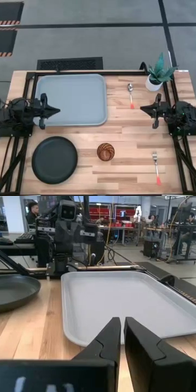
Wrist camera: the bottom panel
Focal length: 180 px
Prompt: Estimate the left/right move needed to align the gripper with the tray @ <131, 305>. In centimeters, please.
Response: right by 6.2

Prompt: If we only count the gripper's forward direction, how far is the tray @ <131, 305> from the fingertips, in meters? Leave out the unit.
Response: 0.356

